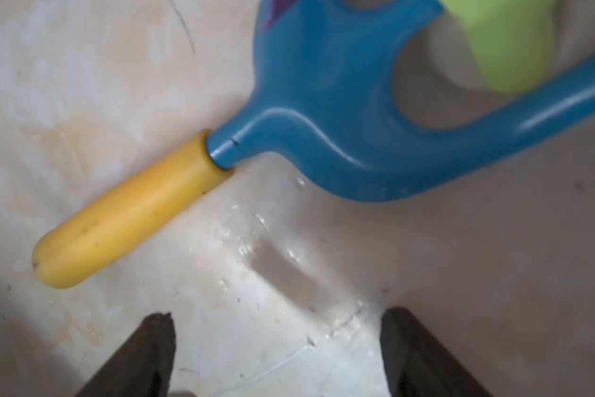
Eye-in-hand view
Measured left/right from the fingertips, the blue fork at (323, 89) sits 1.2 cm to the right.
The depth of the blue fork at (323, 89) is 8.5 cm.
Relative to where the jaws point in the wrist view, the blue fork at (323, 89) is 6.5 cm up.
